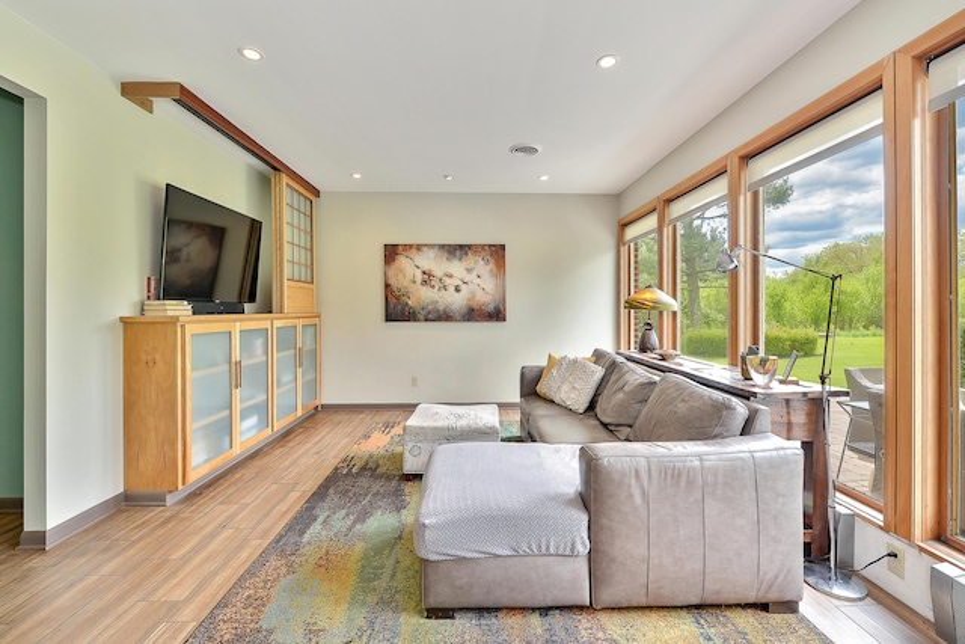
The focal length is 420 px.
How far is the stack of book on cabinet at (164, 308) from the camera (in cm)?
274.8
